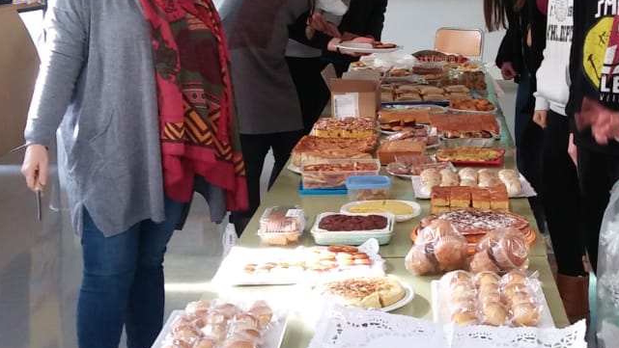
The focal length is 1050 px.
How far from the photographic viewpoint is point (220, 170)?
2938 mm

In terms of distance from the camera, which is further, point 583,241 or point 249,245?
point 583,241

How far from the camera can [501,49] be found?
517cm

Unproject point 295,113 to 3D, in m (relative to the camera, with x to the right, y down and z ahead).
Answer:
(-0.05, -0.23, 3.98)

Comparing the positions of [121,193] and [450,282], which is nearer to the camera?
[450,282]

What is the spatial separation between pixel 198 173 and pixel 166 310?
138cm

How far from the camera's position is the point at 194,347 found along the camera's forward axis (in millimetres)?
1911

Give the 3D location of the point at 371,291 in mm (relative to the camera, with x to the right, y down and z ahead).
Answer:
(127, 238, 2137)

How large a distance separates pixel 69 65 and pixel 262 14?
3.88 ft

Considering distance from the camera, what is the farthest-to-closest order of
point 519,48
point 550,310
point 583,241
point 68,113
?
point 519,48
point 583,241
point 68,113
point 550,310

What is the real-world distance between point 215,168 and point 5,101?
4.64 m

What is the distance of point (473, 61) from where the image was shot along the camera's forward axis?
18.6ft

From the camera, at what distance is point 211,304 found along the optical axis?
2.12 meters

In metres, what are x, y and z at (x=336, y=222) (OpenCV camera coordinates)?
(0.07, 0.12, 2.63)

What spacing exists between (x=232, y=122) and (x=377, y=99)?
118 centimetres

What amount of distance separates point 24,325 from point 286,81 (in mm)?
1382

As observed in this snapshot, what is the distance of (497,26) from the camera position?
5.13 meters

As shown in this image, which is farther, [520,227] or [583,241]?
[583,241]

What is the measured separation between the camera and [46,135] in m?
2.75

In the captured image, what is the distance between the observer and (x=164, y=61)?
279 centimetres

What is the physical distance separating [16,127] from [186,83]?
15.8 feet

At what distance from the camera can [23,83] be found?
743cm

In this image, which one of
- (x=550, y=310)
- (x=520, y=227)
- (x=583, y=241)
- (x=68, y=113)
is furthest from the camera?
(x=583, y=241)
